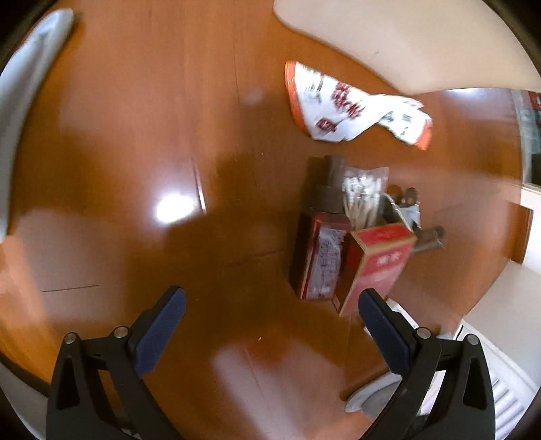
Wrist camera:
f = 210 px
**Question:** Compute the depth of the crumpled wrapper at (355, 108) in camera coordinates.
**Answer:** roughly 5.5 in

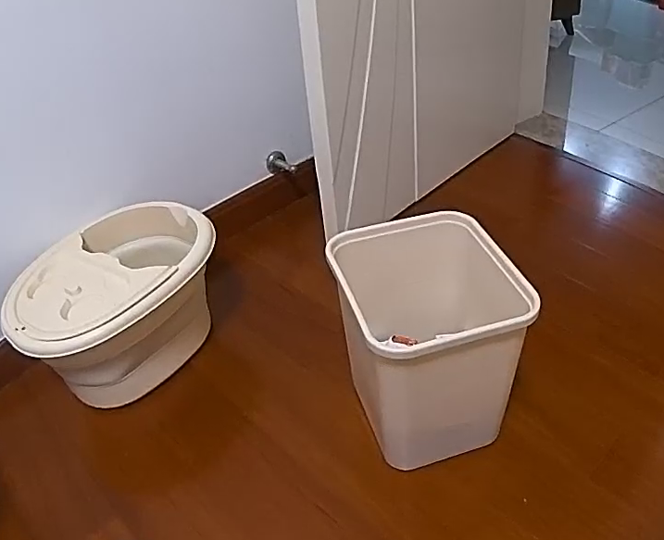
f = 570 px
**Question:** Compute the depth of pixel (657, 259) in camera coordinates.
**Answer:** roughly 42.3 in

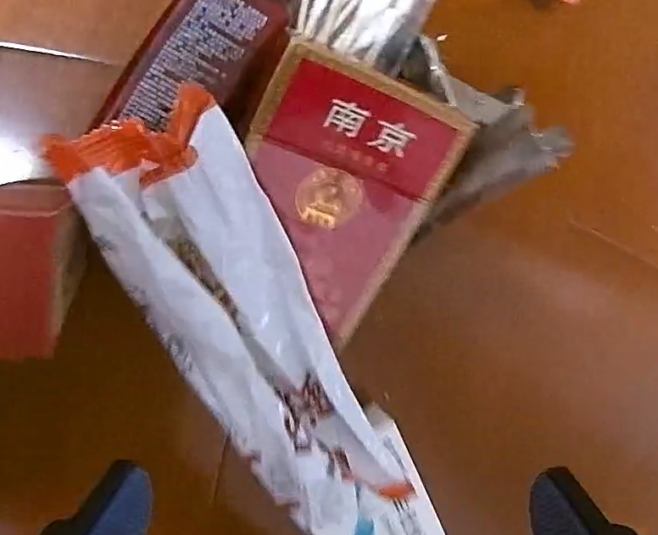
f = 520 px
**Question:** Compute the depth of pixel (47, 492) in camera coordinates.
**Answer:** roughly 6.6 in

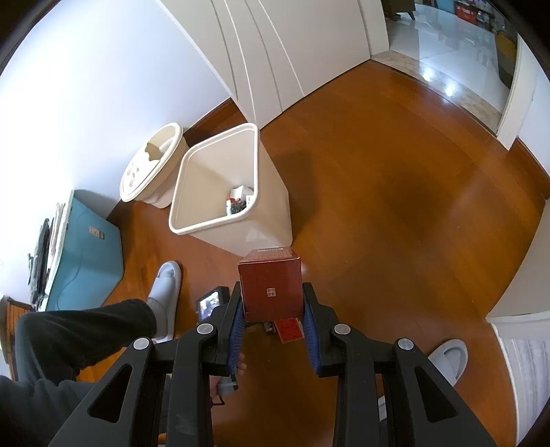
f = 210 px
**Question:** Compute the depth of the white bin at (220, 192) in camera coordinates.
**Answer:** roughly 23.2 in

